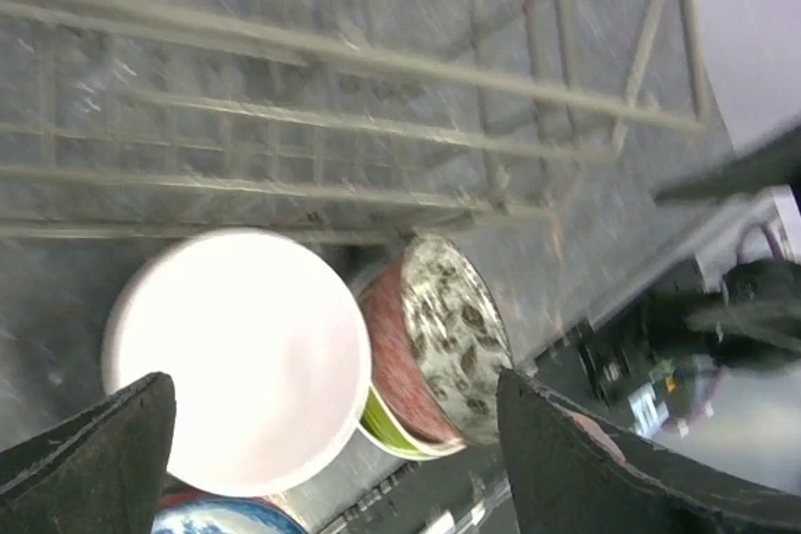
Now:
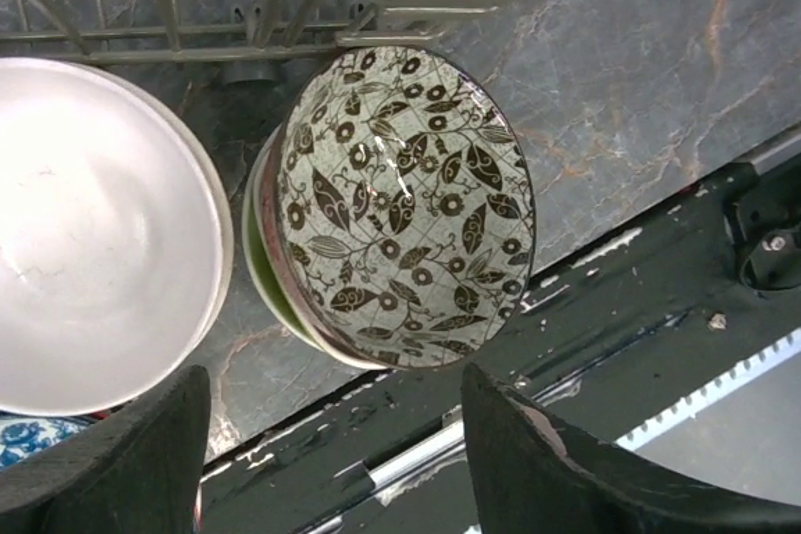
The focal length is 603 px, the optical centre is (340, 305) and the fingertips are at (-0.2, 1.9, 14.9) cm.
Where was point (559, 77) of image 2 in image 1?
[480, 265]
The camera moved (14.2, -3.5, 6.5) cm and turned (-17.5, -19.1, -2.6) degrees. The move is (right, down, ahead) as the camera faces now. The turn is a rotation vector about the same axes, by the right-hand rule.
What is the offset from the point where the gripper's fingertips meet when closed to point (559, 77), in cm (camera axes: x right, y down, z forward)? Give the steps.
Same point in image 1: (480, 265)
Lens distortion: small
Without the rotation = (480, 265) rotated by (17.5, 19.1, 2.6) degrees = (750, 59)
Disparity in x = 750 - 559 = 191 px
Pixels from centre = 750 - 340 = 410 px
Depth = (focal length * move right - pixels from centre * move ahead) / disparity = (603 * 14.2 - 410 * 6.5) / 191 = (8562.6 - 2665) / 191 = 5897.6 / 191 = 30.9 cm
Right of the camera = (x - centre x) * depth / focal length = (559 - 340) * 30.9 / 603 = 11.2 cm
Down from the camera = (y - centre y) * depth / focal length = (77 - 305) * 30.9 / 603 = -11.7 cm
From the fingertips = (right, down, depth) - fingertips = (11.2, -11.7, 30.9) - (-0.2, 1.9, 14.9) = (11.4, -13.6, 16.0) cm
Would closing now pinch that exact spot? no
